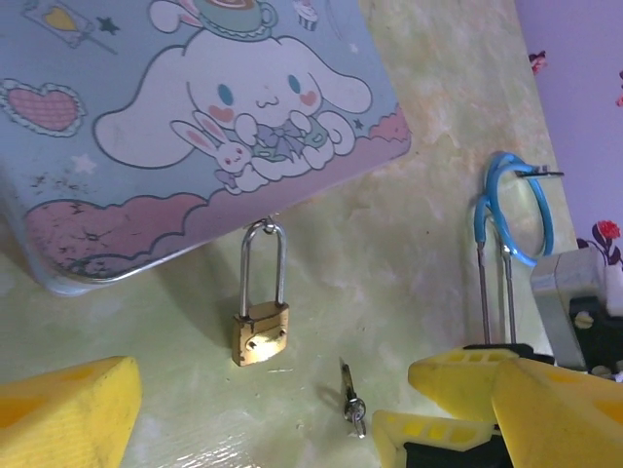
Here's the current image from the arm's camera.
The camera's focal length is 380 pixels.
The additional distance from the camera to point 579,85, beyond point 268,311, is 386mm.
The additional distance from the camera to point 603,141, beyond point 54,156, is 457mm.
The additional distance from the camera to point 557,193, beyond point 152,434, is 354mm.
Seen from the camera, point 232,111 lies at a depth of 138mm.
